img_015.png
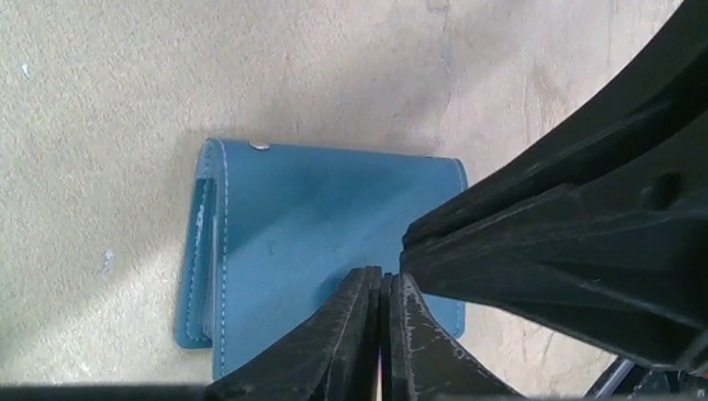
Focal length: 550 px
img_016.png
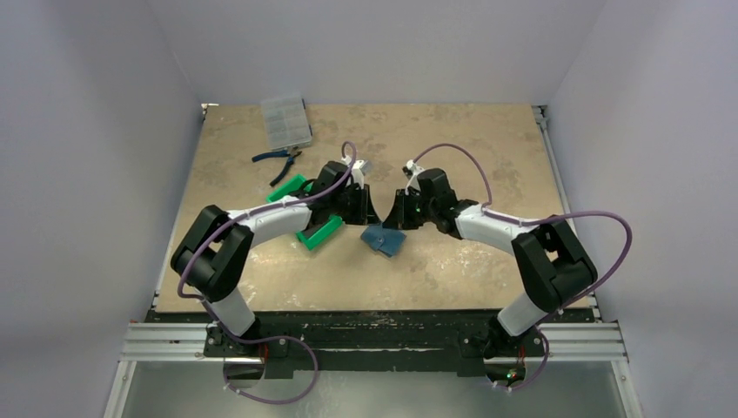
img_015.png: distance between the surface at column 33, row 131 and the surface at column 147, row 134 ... 1.2 in.
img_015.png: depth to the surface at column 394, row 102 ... 8.8 in.
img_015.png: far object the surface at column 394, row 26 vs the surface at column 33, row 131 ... The surface at column 394, row 26.
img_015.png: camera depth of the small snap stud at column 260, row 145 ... 7.7 in.
